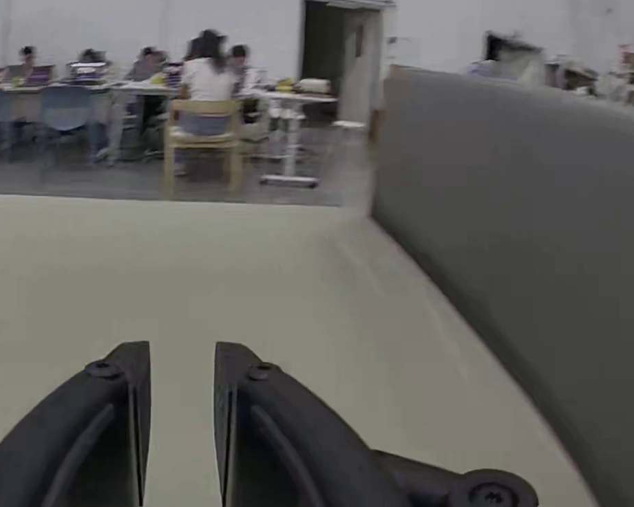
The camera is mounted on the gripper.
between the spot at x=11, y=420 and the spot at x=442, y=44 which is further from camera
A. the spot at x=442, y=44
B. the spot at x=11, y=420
A
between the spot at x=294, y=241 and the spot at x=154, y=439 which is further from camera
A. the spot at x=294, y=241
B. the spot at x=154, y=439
A
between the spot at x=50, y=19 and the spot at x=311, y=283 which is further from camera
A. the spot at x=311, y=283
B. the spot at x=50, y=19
B
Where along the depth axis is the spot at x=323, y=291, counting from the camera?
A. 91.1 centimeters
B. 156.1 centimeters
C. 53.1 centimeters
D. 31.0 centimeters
A
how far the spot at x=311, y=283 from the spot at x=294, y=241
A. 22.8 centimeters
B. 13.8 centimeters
A
